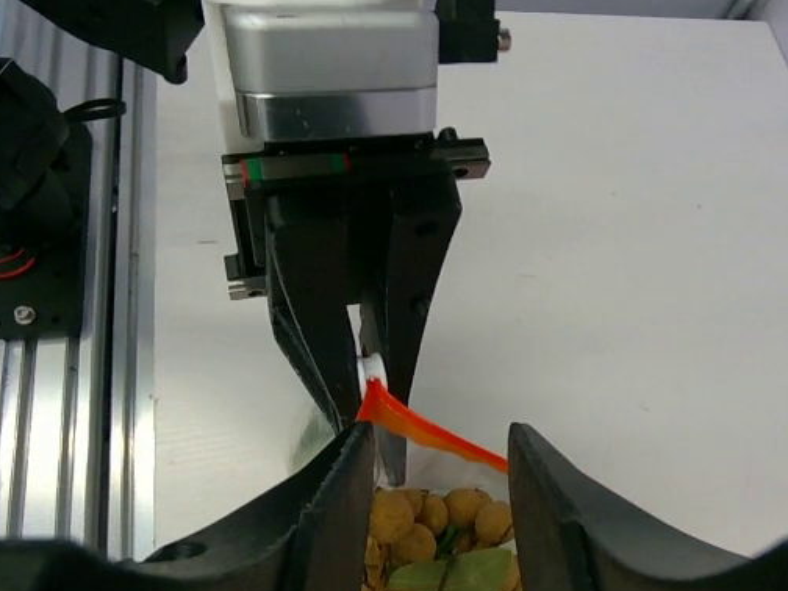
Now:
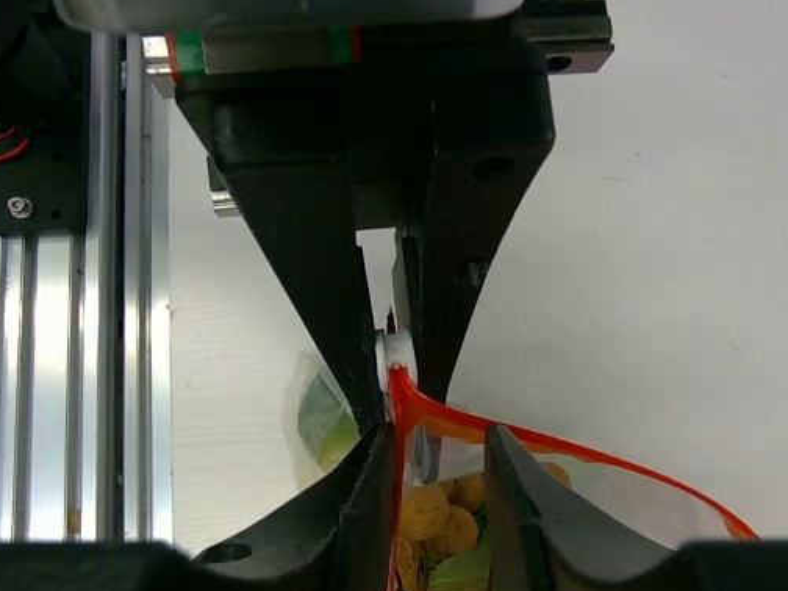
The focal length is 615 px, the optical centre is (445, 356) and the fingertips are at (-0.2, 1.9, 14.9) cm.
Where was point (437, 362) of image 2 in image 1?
[399, 379]
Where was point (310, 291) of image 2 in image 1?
[314, 323]
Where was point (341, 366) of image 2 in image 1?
[333, 382]
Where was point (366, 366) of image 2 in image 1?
[351, 381]
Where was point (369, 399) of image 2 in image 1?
[352, 409]
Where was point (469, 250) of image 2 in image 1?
[416, 289]
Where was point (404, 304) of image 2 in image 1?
[374, 340]
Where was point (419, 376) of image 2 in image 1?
[388, 385]
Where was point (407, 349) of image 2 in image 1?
[379, 366]
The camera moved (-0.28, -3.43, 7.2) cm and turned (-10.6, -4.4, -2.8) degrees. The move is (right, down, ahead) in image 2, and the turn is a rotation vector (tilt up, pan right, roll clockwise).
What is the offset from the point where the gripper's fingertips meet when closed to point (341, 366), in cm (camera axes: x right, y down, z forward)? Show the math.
Match in image 1: (333, 382)
Lens distortion: small
With the camera's turn undone = (333, 382) rotated by (10.6, 4.4, 2.8) degrees = (382, 264)
Shift in y = 264 - 366 = -102 px
Pixels from centre = 264 - 356 = -92 px
Depth = (focal length × move down - pixels from centre × move ahead) / shift = (615 × (-3.43) - (-92) × 7.2) / (-102) = (-2109.45 - (-662.4)) / (-102) = -1447.05 / (-102) = 14.2 cm
Right of the camera = (x - centre x) × depth / focal length = (341 - 445) × 14.2 / 615 = -2.4 cm
Down from the camera = (y - centre y) × depth / focal length = (366 - 356) × 14.2 / 615 = 0.2 cm
From the fingertips = (right, down, depth) - fingertips = (-2.4, 0.2, 14.2) - (-0.2, 1.9, 14.9) = (-2.2, -1.7, -0.7) cm
Between the fingers? maybe
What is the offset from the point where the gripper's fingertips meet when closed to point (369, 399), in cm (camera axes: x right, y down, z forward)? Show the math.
Match in image 1: (352, 409)
Lens distortion: small
With the camera's turn undone = (352, 409) rotated by (10.6, 4.4, 2.8) degrees = (400, 291)
Shift in y = 291 - 399 = -108 px
Pixels from centre = 291 - 356 = -65 px
Depth = (focal length × move down - pixels from centre × move ahead) / shift = (615 × (-3.43) - (-65) × 7.2) / (-108) = (-2109.45 - (-468)) / (-108) = -1641.45 / (-108) = 15.2 cm
Right of the camera = (x - centre x) × depth / focal length = (369 - 445) × 15.2 / 615 = -1.9 cm
Down from the camera = (y - centre y) × depth / focal length = (399 - 356) × 15.2 / 615 = 1.1 cm
From the fingertips = (right, down, depth) - fingertips = (-1.9, 1.1, 15.2) - (-0.2, 1.9, 14.9) = (-1.7, -0.8, 0.3) cm
Between the fingers? maybe
